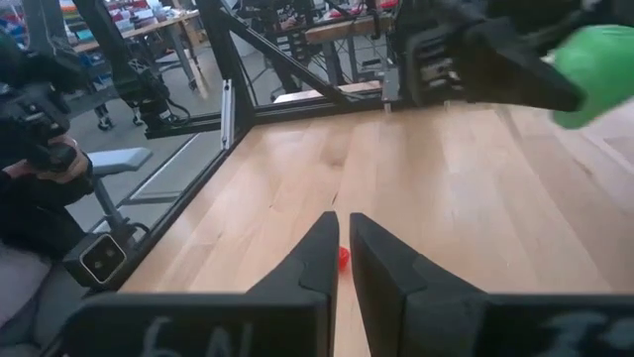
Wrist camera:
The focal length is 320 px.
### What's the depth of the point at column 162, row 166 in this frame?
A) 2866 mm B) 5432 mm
A)

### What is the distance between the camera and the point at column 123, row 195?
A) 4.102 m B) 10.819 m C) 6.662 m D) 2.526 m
D)

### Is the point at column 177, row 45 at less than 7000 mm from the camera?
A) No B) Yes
B)

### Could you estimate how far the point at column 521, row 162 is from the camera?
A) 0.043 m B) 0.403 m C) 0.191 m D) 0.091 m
B)

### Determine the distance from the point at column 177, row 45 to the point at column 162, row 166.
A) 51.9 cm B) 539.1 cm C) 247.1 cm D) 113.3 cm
C)

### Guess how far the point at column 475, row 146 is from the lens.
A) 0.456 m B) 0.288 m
A)

